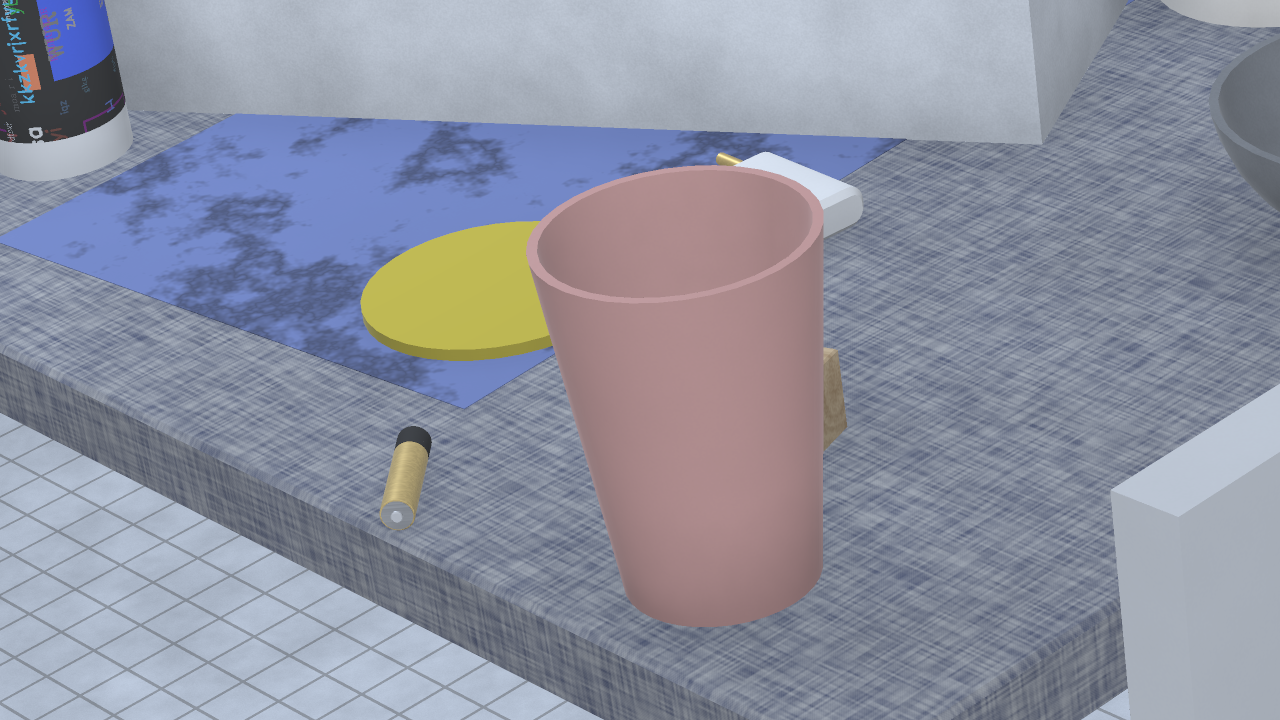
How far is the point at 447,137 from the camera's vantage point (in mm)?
1403

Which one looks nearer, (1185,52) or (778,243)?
(778,243)

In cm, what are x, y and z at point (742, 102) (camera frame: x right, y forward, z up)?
(3.5, 136.8, 8.8)

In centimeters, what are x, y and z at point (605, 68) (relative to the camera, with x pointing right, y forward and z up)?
(-1.2, 138.1, 10.1)

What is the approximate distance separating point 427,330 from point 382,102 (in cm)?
17.7

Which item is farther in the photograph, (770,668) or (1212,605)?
(770,668)

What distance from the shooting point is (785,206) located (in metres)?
1.090

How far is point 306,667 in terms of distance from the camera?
2.650 meters

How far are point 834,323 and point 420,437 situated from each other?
5.50 inches

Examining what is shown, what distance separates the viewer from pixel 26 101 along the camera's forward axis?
1.402 metres

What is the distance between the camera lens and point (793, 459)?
1.078 metres

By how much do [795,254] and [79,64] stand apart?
431 millimetres

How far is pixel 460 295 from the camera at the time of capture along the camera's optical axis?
128.5 centimetres

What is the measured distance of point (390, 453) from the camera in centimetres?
120.7

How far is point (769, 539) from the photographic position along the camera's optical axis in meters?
1.085

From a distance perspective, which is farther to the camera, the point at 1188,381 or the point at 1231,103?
the point at 1231,103

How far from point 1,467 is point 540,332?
1.756 metres

